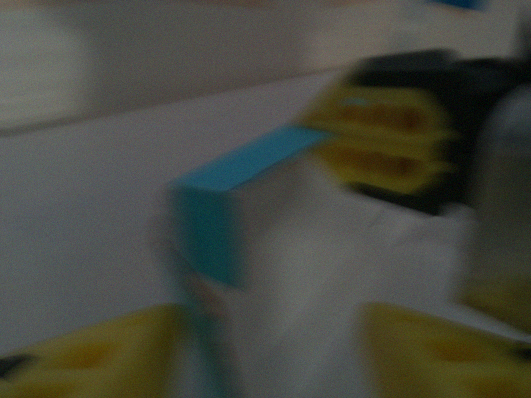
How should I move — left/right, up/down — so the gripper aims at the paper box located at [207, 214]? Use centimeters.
left: 1.9 cm / up: 2.6 cm
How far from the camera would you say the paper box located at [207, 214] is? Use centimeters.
9.6 cm
